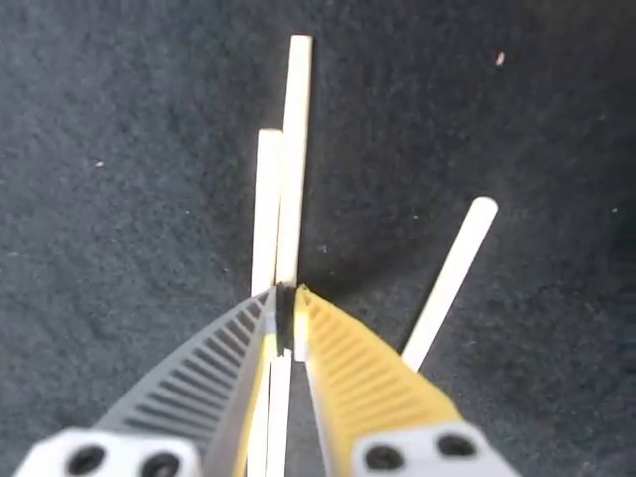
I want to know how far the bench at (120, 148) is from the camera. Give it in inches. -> Roughly 5.1in.
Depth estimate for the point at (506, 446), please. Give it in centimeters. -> Maybe 16.1cm.
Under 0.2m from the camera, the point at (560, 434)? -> yes
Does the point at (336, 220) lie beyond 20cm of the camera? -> no
